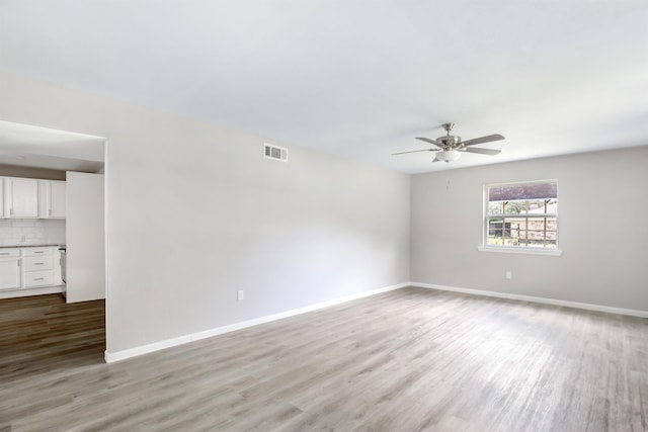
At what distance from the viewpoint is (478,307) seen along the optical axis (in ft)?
16.8

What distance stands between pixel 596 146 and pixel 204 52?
5377 millimetres

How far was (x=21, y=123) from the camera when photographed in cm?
262

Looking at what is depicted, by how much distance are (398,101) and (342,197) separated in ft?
8.51

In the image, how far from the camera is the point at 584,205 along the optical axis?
505 centimetres

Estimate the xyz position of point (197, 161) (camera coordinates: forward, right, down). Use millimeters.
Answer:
(3629, -1442, -625)

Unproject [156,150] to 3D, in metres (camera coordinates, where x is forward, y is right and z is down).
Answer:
(3.32, -1.76, -0.69)

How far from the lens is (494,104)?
10.2 ft

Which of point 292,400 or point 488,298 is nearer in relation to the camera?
point 292,400

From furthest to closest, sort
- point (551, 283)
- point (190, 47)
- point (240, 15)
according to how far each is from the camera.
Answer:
1. point (551, 283)
2. point (190, 47)
3. point (240, 15)

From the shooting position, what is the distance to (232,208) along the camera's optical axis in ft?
12.9

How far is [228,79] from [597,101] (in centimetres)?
340

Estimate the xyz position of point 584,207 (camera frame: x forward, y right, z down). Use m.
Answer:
(5.05, 4.15, -0.13)

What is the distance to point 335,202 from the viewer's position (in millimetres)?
5352

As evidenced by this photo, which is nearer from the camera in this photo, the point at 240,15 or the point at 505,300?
the point at 240,15

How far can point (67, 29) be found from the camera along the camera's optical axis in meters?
1.98

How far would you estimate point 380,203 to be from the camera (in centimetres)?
628

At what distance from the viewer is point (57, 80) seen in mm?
2668

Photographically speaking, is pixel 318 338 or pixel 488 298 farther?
pixel 488 298

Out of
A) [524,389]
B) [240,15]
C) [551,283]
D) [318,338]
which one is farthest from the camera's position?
[551,283]

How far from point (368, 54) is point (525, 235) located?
5.03m

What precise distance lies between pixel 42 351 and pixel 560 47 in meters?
5.20

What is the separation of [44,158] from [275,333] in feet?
15.2
